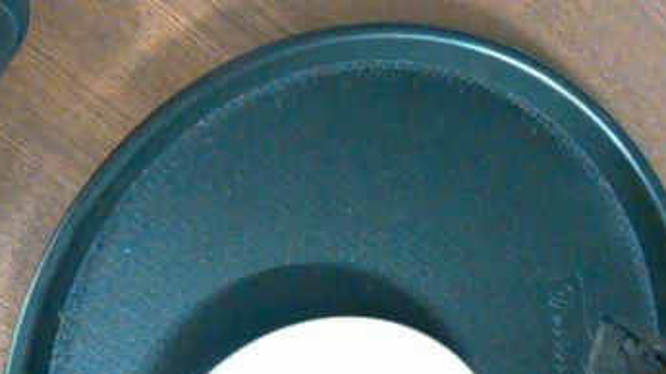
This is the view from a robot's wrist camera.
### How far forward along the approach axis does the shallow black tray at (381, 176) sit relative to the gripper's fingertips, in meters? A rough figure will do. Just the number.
0.21

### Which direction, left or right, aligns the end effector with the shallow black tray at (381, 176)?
right

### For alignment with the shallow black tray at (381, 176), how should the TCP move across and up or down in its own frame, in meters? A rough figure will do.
0.05 right, 0.09 down

